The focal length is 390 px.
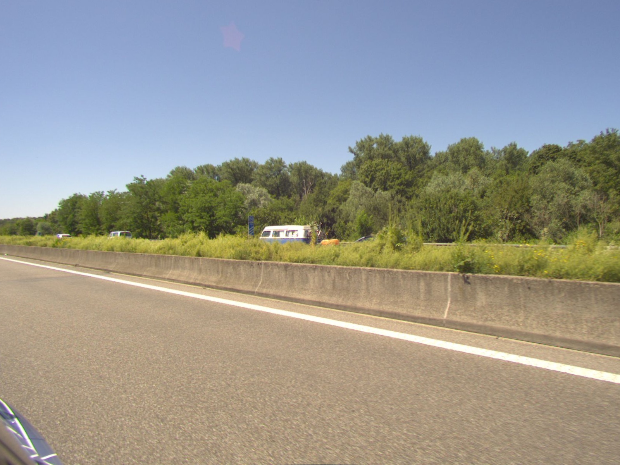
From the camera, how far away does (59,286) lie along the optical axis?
11.9 metres

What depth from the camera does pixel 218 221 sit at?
56.1m

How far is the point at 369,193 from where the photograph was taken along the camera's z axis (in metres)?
72.2

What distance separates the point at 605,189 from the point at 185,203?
5701cm

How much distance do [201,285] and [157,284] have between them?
1619mm

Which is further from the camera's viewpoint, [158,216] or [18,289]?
[158,216]

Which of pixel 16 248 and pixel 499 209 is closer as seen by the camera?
pixel 16 248

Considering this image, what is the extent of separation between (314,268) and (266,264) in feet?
5.60

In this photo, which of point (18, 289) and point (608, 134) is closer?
point (18, 289)

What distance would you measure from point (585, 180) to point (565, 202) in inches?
147

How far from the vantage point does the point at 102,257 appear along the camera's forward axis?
58.9 ft

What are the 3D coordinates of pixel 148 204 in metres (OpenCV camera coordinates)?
(-29.37, -5.00, 71.50)

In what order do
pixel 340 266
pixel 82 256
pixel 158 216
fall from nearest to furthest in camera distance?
1. pixel 340 266
2. pixel 82 256
3. pixel 158 216

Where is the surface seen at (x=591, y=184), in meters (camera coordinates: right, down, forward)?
(28.54, -4.74, 38.10)

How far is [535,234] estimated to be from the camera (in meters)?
40.4

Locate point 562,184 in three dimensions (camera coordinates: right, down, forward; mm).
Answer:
(25440, -4675, 37999)

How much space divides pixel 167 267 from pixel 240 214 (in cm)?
5473

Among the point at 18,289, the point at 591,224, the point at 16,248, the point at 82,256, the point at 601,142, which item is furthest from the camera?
the point at 601,142

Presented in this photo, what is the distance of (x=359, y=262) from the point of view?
26.9ft

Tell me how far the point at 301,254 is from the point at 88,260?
13.1 meters

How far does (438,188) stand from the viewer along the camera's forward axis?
61536mm

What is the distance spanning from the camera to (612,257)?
225 inches

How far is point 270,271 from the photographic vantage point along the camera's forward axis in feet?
32.0
